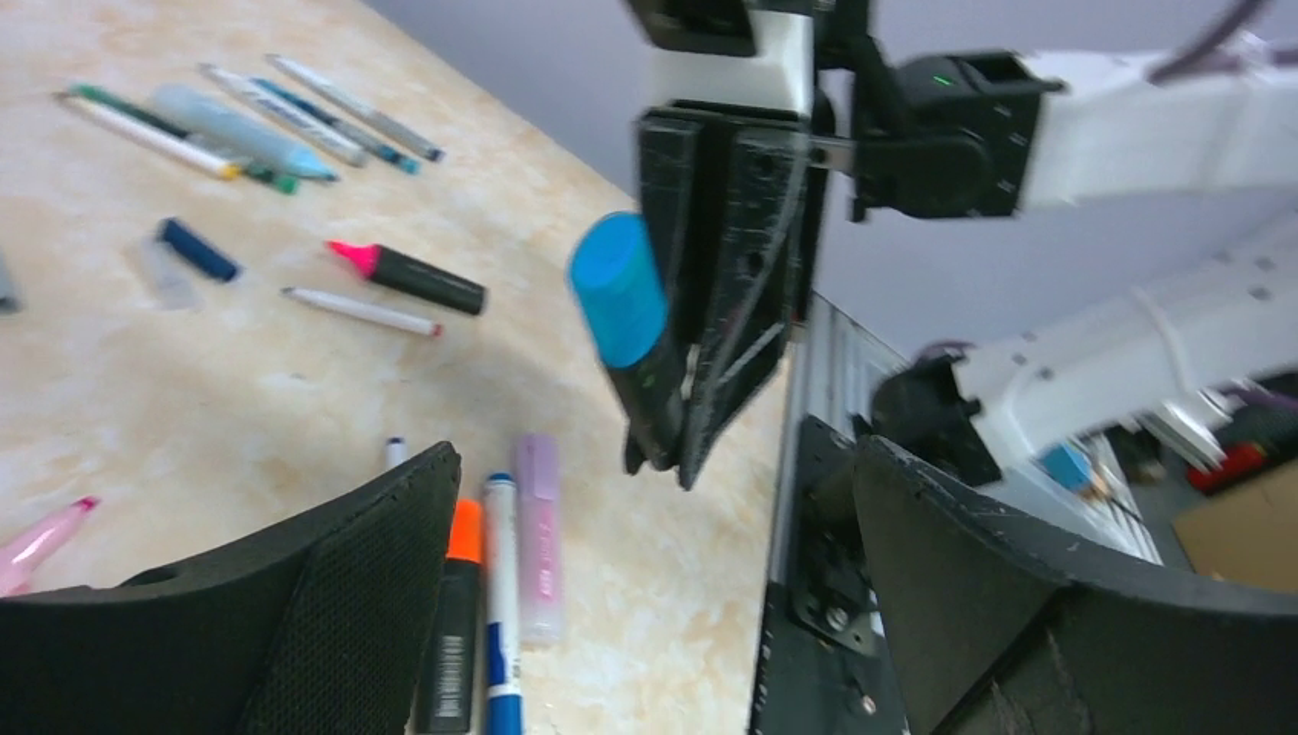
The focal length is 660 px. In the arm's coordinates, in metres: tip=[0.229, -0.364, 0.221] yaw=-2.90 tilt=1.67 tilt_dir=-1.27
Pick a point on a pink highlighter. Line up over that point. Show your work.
Pink highlighter: at (538, 450)
Going straight down, the gripper lands at: (403, 727)
Offset right in the picture ~ 0.030 m
Offset up in the picture ~ 0.146 m
Picture right, in the arm's axes = (cos(yaw), sin(yaw)) = (cos(-2.90), sin(-2.90)) = (-0.971, -0.239)
Picture up, in the arm's axes = (-sin(yaw), cos(yaw)) = (0.239, -0.971)
Move = offset right * picture right + offset up * picture up = 0.030 * (-0.971, -0.239) + 0.146 * (0.239, -0.971) = (0.006, -0.149) m
Goal = tip + move = (0.229, -0.364) + (0.006, -0.149) = (0.235, -0.513) m
Length of the move = sqrt(0.006**2 + (-0.149)**2) = 0.149 m
Already lined up (within 0.02 m)? 0.149 >= 0.02, so no
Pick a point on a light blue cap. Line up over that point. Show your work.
Light blue cap: at (614, 282)
Going straight down, the gripper lands at: (403, 727)
Offset right in the picture ~ -0.022 m (measured parallel to the ground, though from here the point appears right of the landing spot)
Offset up in the picture ~ 0.030 m
Picture right, in the arm's axes = (cos(yaw), sin(yaw)) = (cos(-2.90), sin(-2.90)) = (-0.971, -0.239)
Picture up, in the arm's axes = (-sin(yaw), cos(yaw)) = (0.239, -0.971)
Move = offset right * picture right + offset up * picture up = -0.022 * (-0.971, -0.239) + 0.030 * (0.239, -0.971) = (0.029, -0.024) m
Goal = tip + move = (0.229, -0.364) + (0.029, -0.024) = (0.258, -0.388) m
Length of the move = sqrt(0.029**2 + (-0.024)**2) = 0.038 m
Already lined up (within 0.02 m)? 0.038 >= 0.02, so no
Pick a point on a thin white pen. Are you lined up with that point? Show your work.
Thin white pen: at (322, 299)
Going straight down, the gripper lands at: (403, 727)
Offset right in the picture ~ -0.107 m
Offset up in the picture ~ 0.199 m
Picture right, in the arm's axes = (cos(yaw), sin(yaw)) = (cos(-2.90), sin(-2.90)) = (-0.971, -0.239)
Picture up, in the arm's axes = (-sin(yaw), cos(yaw)) = (0.239, -0.971)
Move = offset right * picture right + offset up * picture up = -0.107 * (-0.971, -0.239) + 0.199 * (0.239, -0.971) = (0.151, -0.168) m
Goal = tip + move = (0.229, -0.364) + (0.151, -0.168) = (0.380, -0.532) m
Length of the move = sqrt(0.151**2 + (-0.168)**2) = 0.226 m
Lined up (within 0.02 m)? 0.226 >= 0.02, so no
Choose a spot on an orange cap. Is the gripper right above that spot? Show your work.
Orange cap: at (466, 544)
Going straight down, the gripper lands at: (403, 727)
Offset right in the picture ~ 0.004 m
Offset up in the picture ~ 0.077 m
Picture right, in the arm's axes = (cos(yaw), sin(yaw)) = (cos(-2.90), sin(-2.90)) = (-0.971, -0.239)
Picture up, in the arm's axes = (-sin(yaw), cos(yaw)) = (0.239, -0.971)
Move = offset right * picture right + offset up * picture up = 0.004 * (-0.971, -0.239) + 0.077 * (0.239, -0.971) = (0.015, -0.076) m
Goal = tip + move = (0.229, -0.364) + (0.015, -0.076) = (0.244, -0.440) m
Length of the move = sqrt(0.015**2 + (-0.076)**2) = 0.077 m
Lined up (within 0.02 m)? 0.077 >= 0.02, so no
